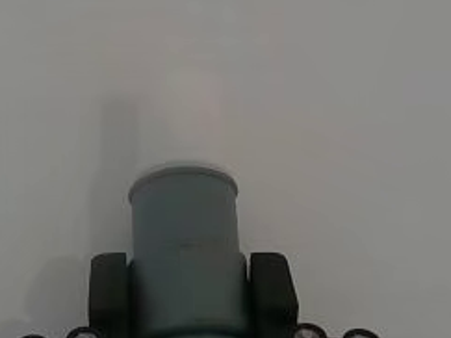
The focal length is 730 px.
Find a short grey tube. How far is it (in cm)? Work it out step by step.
Pixel: (188, 259)
Opposite edges: (135, 301), (243, 296)
Apparent size = √((243 − 135)² + (301 − 296)²) = 108 px
Real size ≈ 2.3 cm
Depth = focal length × real size / apparent size = 730 × 2.3 / 108 = 15.5 cm
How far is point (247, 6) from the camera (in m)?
0.23
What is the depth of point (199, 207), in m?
0.17
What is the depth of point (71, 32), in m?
0.23
